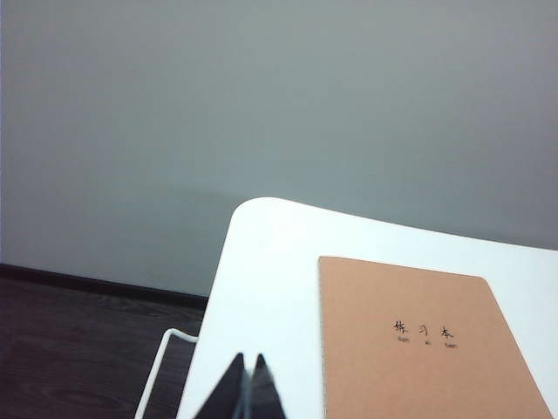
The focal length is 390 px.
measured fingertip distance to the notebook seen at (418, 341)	28.9cm.
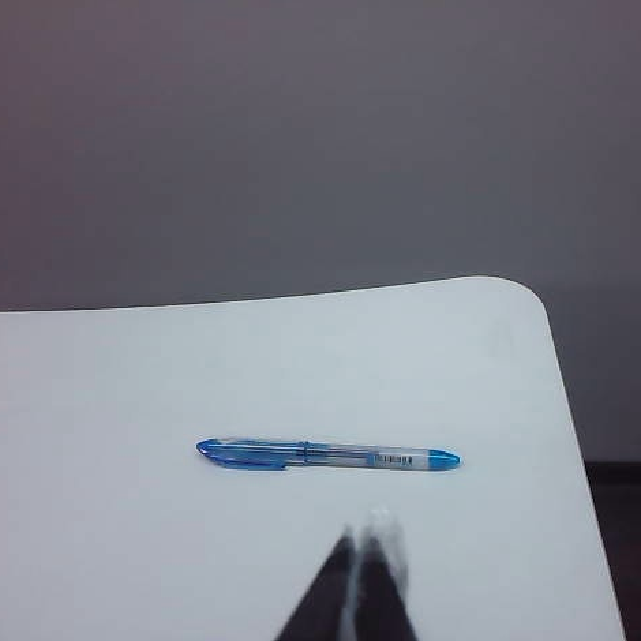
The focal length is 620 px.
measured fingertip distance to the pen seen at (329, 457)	26.7cm.
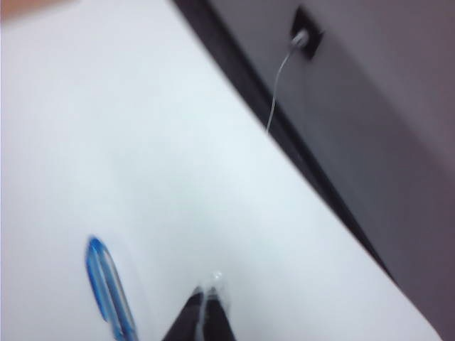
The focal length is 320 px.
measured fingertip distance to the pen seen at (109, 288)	14.5cm.
